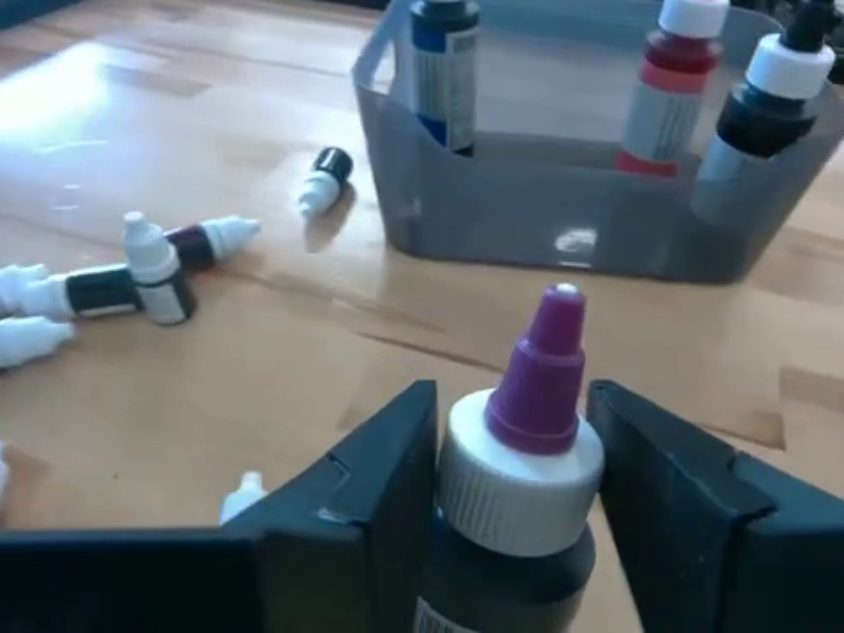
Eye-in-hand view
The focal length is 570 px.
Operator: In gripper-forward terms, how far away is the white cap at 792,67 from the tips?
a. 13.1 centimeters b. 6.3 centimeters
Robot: a. 13.1 centimeters
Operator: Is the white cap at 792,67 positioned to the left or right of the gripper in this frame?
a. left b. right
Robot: b. right
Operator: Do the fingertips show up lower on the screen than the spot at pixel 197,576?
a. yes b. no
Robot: b. no
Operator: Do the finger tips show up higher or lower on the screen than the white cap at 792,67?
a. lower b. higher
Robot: a. lower
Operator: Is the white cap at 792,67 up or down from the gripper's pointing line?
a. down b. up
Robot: b. up
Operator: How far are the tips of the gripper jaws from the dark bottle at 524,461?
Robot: 2.4 centimeters
